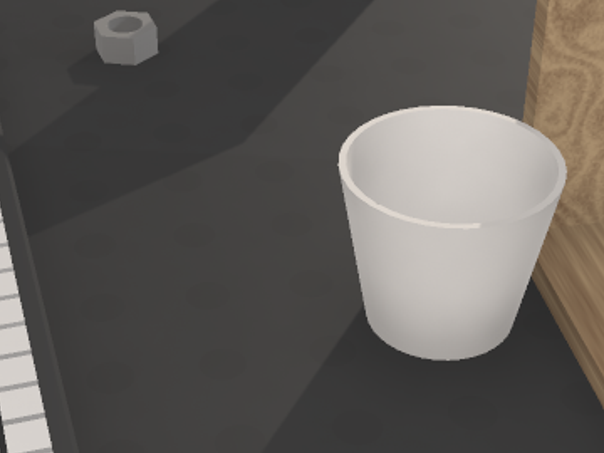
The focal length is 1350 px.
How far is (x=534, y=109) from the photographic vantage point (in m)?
0.577

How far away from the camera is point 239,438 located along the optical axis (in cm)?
52.1

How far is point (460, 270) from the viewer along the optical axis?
1.708 ft

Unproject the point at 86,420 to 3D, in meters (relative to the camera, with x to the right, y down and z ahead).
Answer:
(-0.085, 0.076, 0.529)

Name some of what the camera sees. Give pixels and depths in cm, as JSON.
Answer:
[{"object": "cup", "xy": [447, 265], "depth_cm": 51.9}, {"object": "nut", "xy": [126, 37], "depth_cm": 75.5}]

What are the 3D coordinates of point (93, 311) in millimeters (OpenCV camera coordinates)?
(-91, 37, 584)

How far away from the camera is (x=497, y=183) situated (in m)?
0.580

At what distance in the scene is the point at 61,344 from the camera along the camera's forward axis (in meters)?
0.566

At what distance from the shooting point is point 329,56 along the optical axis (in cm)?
77.3

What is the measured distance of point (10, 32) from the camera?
0.796 metres

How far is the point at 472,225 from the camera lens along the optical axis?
0.506 metres
